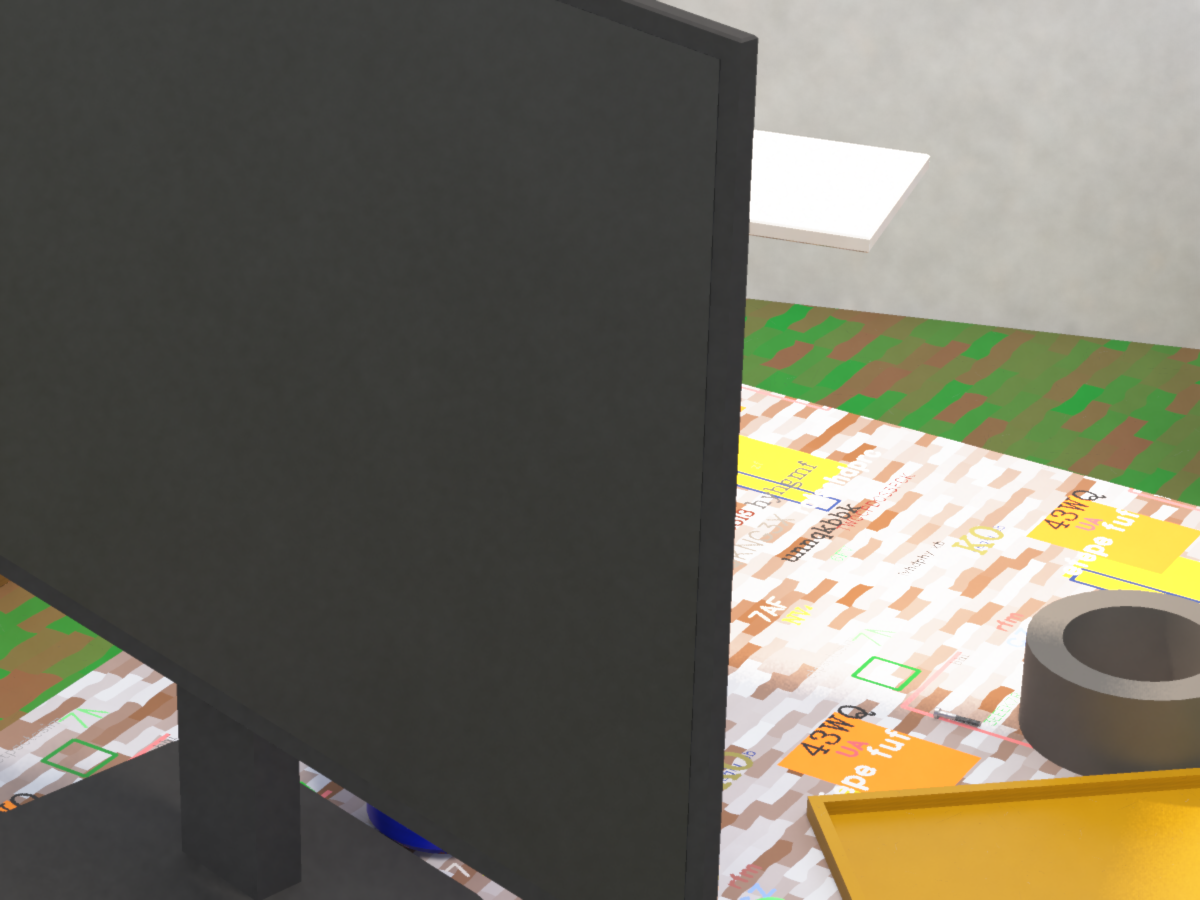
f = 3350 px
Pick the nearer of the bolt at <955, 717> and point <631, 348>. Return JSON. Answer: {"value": "point <631, 348>"}
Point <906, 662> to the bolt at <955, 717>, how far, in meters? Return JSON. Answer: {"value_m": 0.06}
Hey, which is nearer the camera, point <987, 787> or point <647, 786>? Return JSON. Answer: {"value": "point <647, 786>"}
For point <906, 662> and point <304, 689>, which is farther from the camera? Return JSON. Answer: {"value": "point <906, 662>"}
